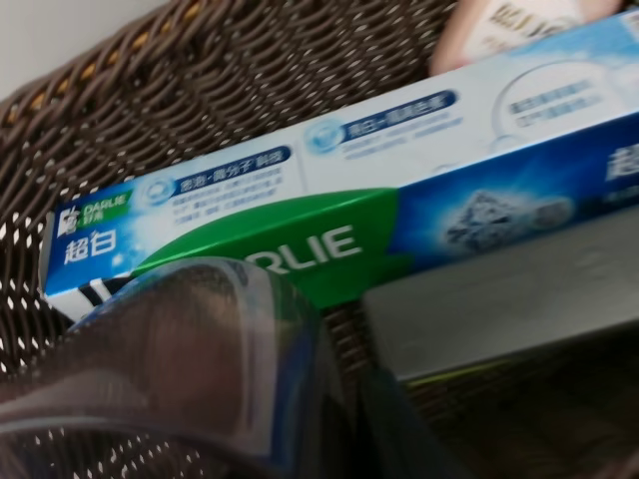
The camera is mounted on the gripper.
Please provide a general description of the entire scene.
A Darlie toothpaste box lies diagonally across a brown wicker surface, with a plain elongated object below its right end and a pinkish item with lettering near the top edge. A blurred, glossy, transparent object occupies the lower left foreground. A pale surface is visible in the upper left corner.
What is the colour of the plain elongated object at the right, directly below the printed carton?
Grey.
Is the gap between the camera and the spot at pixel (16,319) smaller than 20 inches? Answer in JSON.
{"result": true}
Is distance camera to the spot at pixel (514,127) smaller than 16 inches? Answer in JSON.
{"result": true}
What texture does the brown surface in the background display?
It displays a woven, wicker-like texture of interlaced strands.
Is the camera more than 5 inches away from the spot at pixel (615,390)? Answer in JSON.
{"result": true}
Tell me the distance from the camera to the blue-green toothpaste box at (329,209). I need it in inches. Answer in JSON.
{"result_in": 7.8}
